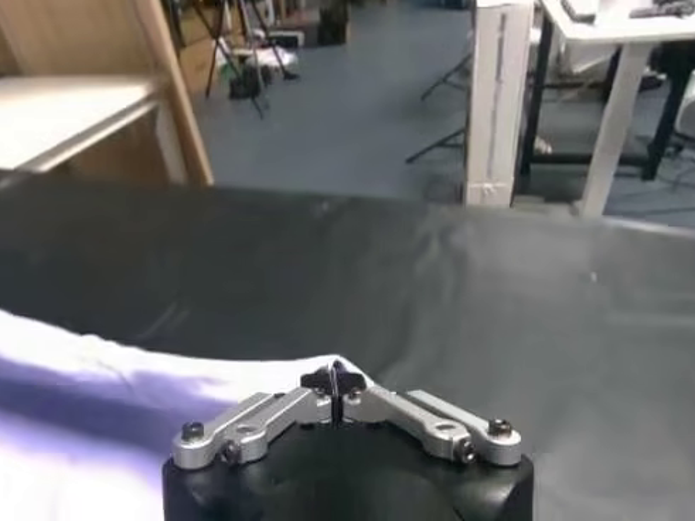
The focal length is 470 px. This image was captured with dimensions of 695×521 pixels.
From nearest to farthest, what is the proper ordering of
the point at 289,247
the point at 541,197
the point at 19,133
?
1. the point at 289,247
2. the point at 19,133
3. the point at 541,197

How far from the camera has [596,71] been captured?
3.120 meters

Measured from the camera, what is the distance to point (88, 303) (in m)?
0.449

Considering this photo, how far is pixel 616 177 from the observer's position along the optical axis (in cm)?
217.8

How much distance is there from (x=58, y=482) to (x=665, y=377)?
409mm

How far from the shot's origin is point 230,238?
20.62 inches

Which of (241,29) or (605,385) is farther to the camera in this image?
(241,29)

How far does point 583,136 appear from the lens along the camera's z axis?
2570 mm

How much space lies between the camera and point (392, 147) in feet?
8.751

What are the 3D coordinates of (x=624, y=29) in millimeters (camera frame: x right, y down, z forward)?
(595, -499, 1058)

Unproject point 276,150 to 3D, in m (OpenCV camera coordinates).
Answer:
(-0.431, -0.658, 2.780)

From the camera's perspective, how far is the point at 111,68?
1.500 metres

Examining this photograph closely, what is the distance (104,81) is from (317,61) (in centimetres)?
338.5

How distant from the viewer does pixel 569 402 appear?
330mm

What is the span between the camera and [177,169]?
1.337 meters

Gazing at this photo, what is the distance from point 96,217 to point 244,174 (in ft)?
6.629

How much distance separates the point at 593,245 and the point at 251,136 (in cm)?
279.4

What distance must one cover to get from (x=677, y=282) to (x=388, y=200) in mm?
291

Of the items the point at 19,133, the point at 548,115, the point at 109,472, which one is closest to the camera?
the point at 109,472

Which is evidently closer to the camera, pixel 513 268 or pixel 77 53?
pixel 513 268

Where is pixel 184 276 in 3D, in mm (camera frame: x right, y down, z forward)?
(-171, 17, 473)

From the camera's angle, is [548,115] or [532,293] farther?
[548,115]

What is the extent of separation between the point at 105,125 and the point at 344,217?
788mm
